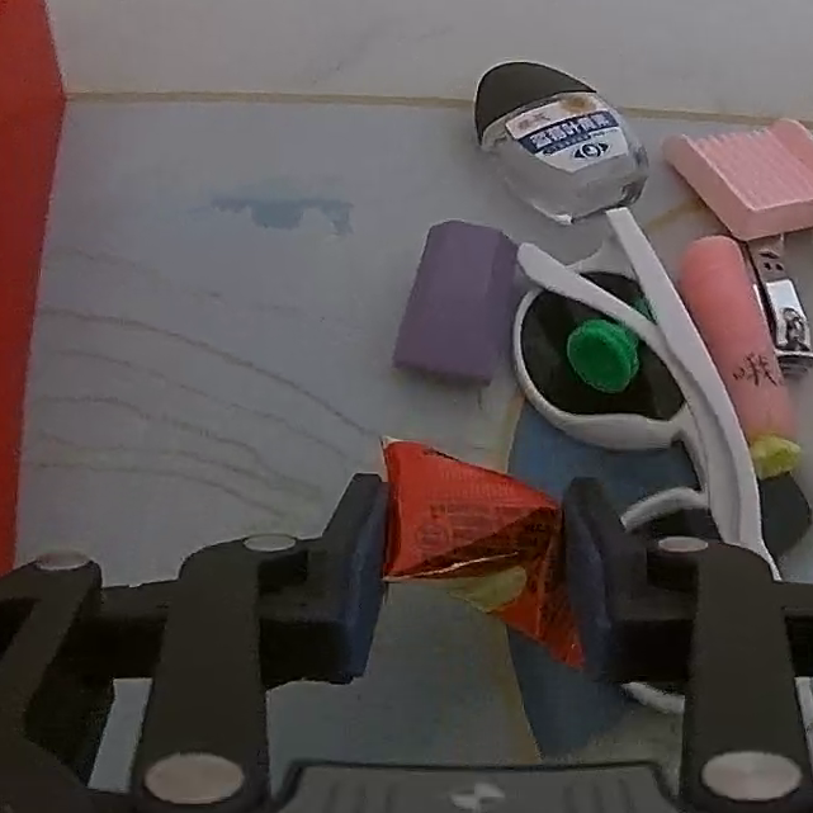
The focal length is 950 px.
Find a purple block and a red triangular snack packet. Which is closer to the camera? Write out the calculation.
Purple block: at (450, 299), depth ≈ 20.9 cm
Red triangular snack packet: at (480, 544), depth ≈ 13.7 cm
Depths: 13.7 < 20.9
Closer to the camera: red triangular snack packet
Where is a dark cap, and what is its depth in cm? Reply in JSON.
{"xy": [532, 93], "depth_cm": 25.2}
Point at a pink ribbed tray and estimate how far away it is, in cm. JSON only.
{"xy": [765, 176], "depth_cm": 24.8}
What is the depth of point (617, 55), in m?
0.29
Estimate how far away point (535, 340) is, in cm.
21.4
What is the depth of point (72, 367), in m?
0.20
